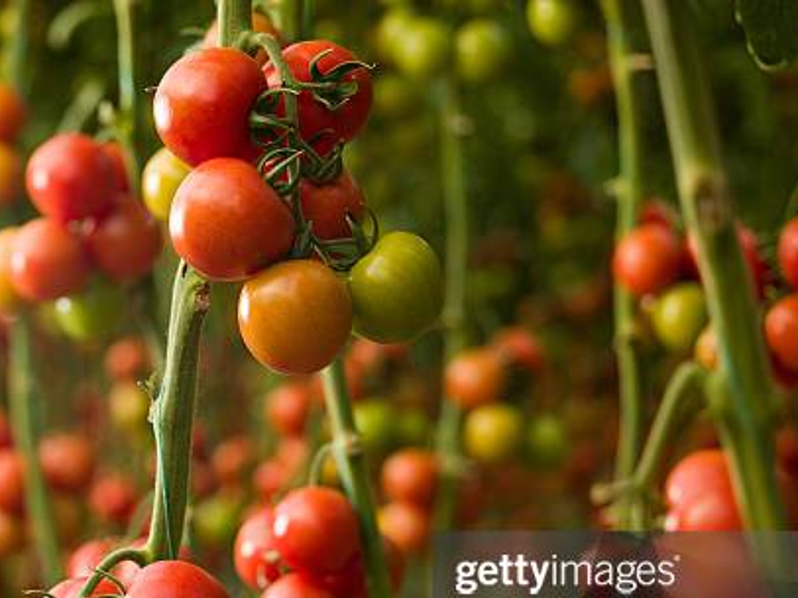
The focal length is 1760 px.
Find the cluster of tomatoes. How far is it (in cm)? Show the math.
Pixel: (287, 201)
Opposite edges: (213, 40), (346, 339)
Apparent size = √((346 − 213)² + (339 − 40)²) = 327 px
Physical size ≈ 16.7 cm
Distance = focal length × physical size / apparent size = 1760 × 16.7 / 327 = 89.9 cm
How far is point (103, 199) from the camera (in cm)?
119.8
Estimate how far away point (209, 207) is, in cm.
86.0
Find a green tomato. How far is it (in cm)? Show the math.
Pixel: (396, 290)
Opposite edges: (380, 341), (413, 235)
Apparent size = √((413 − 380)² + (341 − 235)²) = 111 px
Physical size ≈ 5.9 cm
Distance = focal length × physical size / apparent size = 1760 × 5.9 / 111 = 93.5 cm
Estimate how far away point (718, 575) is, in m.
0.849
